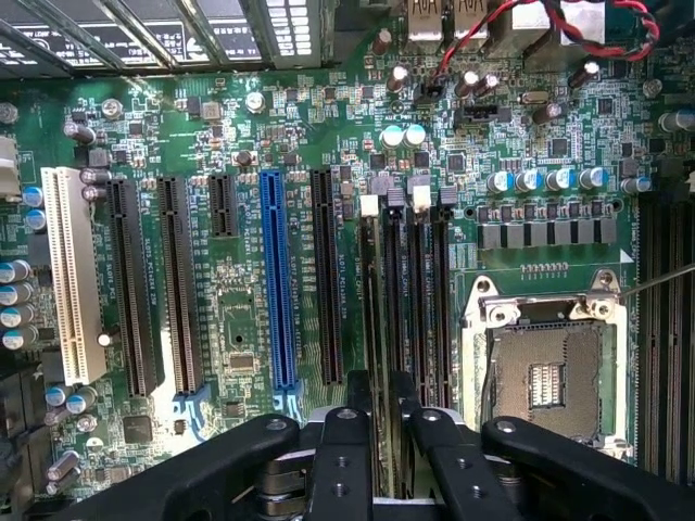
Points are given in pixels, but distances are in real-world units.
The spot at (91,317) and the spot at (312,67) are 5.4 in apart.
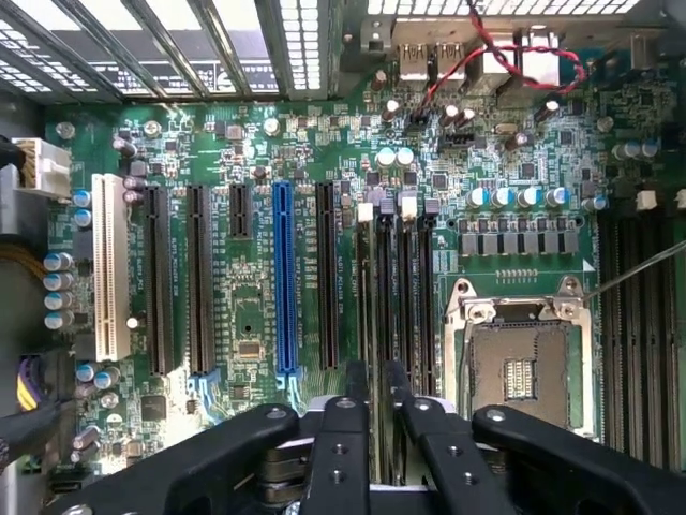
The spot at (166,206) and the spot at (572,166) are 8.1 in apart.
